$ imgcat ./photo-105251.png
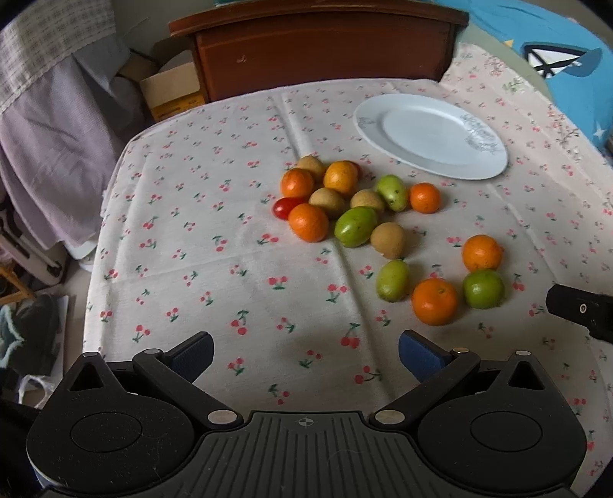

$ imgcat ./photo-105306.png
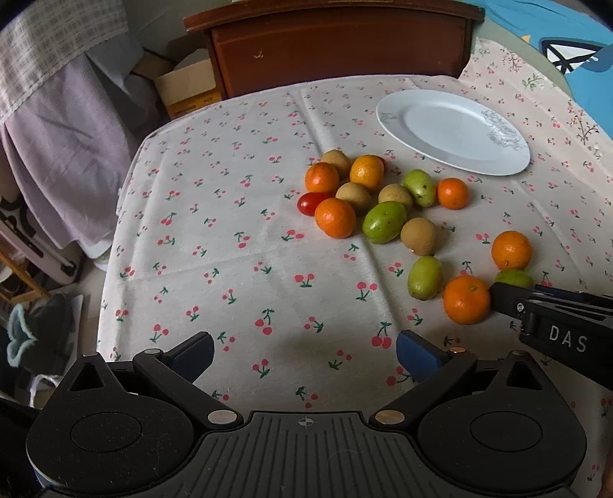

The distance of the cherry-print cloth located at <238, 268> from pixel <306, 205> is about 7.4cm.
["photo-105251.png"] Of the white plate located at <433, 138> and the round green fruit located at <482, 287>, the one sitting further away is the white plate.
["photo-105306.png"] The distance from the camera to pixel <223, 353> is 17.6cm.
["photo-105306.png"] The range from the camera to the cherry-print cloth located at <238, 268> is 21.3cm.
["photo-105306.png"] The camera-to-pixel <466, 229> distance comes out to 21.1cm.
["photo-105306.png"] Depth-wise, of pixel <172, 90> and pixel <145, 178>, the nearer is pixel <145, 178>.
